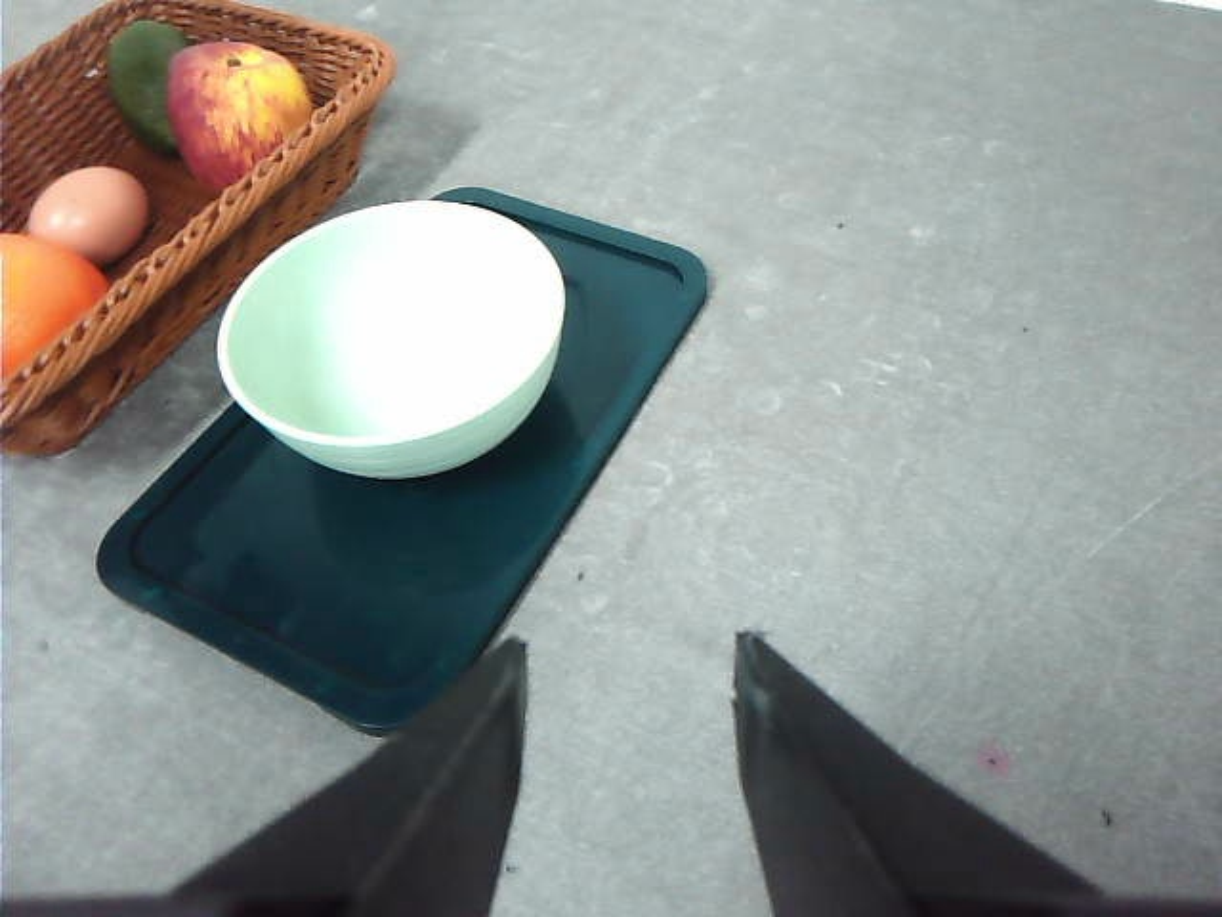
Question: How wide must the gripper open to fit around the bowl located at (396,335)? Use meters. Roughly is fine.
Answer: I'd put it at 0.13m.

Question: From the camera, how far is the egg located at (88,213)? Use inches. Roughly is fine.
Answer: Roughly 16in from the viewpoint.

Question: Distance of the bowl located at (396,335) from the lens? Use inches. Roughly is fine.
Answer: That's 15in.

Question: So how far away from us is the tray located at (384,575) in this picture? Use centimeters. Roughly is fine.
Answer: It's roughly 34cm from the lens.

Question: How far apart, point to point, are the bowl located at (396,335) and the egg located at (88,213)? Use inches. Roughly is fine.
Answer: Looks like 7in.

